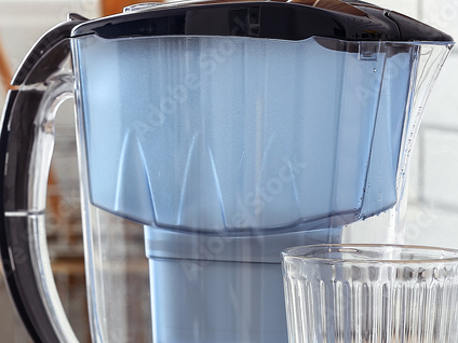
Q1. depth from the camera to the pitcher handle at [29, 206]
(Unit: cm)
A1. 110 centimeters

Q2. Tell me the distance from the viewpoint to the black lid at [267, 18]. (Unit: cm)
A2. 97 centimeters

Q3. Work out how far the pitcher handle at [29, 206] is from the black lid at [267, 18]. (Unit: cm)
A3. 20 centimeters

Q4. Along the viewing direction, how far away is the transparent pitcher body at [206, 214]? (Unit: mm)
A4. 997 millimeters

